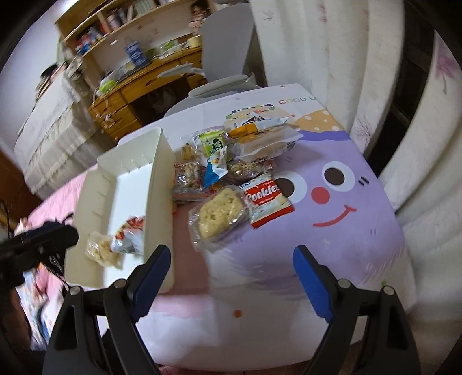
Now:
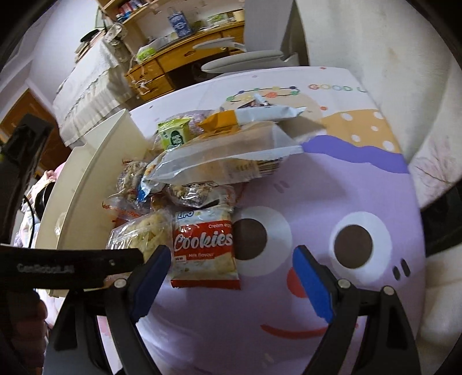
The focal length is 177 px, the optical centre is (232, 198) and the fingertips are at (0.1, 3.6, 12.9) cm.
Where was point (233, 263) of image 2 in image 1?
[285, 197]
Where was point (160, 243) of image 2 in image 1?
[239, 202]
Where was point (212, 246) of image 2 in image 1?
[270, 193]
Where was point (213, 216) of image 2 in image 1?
[263, 179]
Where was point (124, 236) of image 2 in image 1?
[205, 209]
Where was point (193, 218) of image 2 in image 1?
[252, 183]
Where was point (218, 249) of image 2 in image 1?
[274, 193]
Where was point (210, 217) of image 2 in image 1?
[262, 180]
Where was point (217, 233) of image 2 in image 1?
[270, 186]
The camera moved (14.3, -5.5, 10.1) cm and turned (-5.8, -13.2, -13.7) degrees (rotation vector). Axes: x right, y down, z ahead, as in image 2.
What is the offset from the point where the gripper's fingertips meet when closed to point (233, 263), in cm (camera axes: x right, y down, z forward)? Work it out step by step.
Match in image 1: (285, 197)
Lens distortion: small
Without the rotation = (285, 197) rotated by (5.8, 13.2, 13.7) degrees = (334, 197)
Shift in x = 334 - 233 = 101 px
Pixels from centre = 334 - 232 = 102 px
Depth = (focal length * move right - pixels from centre * move ahead) / shift = (177 * 14.3 - 102 * 10.1) / 101 = (2531.1 - 1030.2) / 101 = 1500.9 / 101 = 14.9 cm
Right of the camera ≈ 0.1 cm
Down from the camera ≈ 5.7 cm
Offset = (right, down, depth) - fingertips = (0.1, 5.7, 14.9) - (0.1, 3.6, 12.9) = (0.0, 2.1, 2.0) cm
Between the fingers? no
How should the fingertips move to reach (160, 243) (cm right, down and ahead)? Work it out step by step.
Match in image 1: (239, 202)
Lens distortion: small
Without the rotation = (239, 202) rotated by (5.8, 13.2, 13.7) degrees = (282, 191)
Shift in x = 282 - 160 = 122 px
Pixels from centre = 282 - 232 = 50 px
Depth = (focal length * move right - pixels from centre * move ahead) / shift = (177 * 14.3 - 50 * 10.1) / 122 = (2531.1 - 505) / 122 = 2026.1 / 122 = 16.6 cm
Right of the camera ≈ -7.2 cm
Down from the camera ≈ 4.6 cm
Offset = (right, down, depth) - fingertips = (-7.2, 4.6, 16.6) - (0.1, 3.6, 12.9) = (-7.3, 1.0, 3.7) cm
Between the fingers? no
